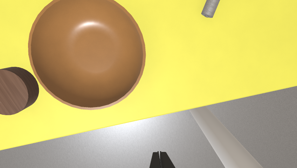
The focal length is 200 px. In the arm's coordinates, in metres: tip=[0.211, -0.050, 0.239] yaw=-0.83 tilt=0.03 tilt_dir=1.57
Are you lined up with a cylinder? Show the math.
Cylinder: pixel (16, 90)
Where the gripper would land: (151, 92)
Error right in the picture ≈ -0.158 m
Error up in the picture ≈ 0.009 m
Picture right, in the arm's axes = (cos(yaw), sin(yaw)) = (cos(-0.83), sin(-0.83)) = (0.675, -0.738)
Picture up, in the arm's axes = (-sin(yaw), cos(yaw)) = (0.738, 0.675)
Move = error right × picture right + error up × picture up = -0.158 × (0.675, -0.738) + 0.009 × (0.738, 0.675) = (-0.100, 0.123) m
New position = tip + move = (0.211, -0.050) + (-0.100, 0.123) = (0.111, 0.073) m
Length of the move = √((-0.100)² + 0.123²) = 0.159 m
Lined up (within 0.02 m)? 0.159 ≥ 0.02, so no
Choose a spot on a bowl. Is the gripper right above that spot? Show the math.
Bowl: pixel (87, 52)
Where the gripper would land: (151, 92)
Error right in the picture ≈ -0.080 m
Error up in the picture ≈ 0.052 m
Picture right, in the arm's axes = (cos(yaw), sin(yaw)) = (cos(-0.83), sin(-0.83)) = (0.675, -0.738)
Picture up, in the arm's axes = (-sin(yaw), cos(yaw)) = (0.738, 0.675)
Move = error right × picture right + error up × picture up = -0.080 × (0.675, -0.738) + 0.052 × (0.738, 0.675) = (-0.016, 0.094) m
New position = tip + move = (0.211, -0.050) + (-0.016, 0.094) = (0.195, 0.044) m
Length of the move = √((-0.016)² + 0.094²) = 0.095 m
Lined up (within 0.02 m)? 0.095 ≥ 0.02, so no
